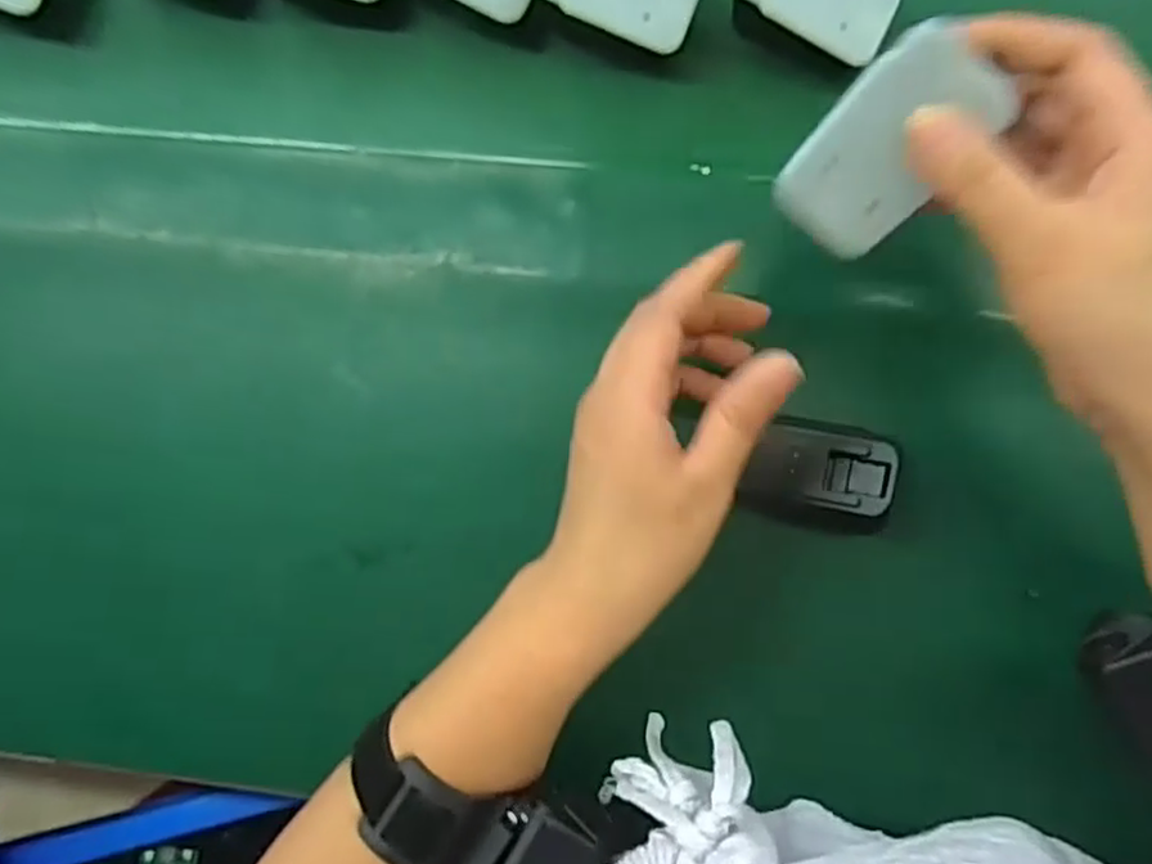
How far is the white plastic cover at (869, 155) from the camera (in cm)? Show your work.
Endpoints: (797, 227), (981, 54)
Real size ≈ 8.2 cm
Size in the image = √((981 − 797)² + (227 − 54)²) = 253 px
Focal length ≈ 820 px
Distance = focal length × real size ÷ size in the image = 820 × 8.2 ÷ 253 = 26.6 cm
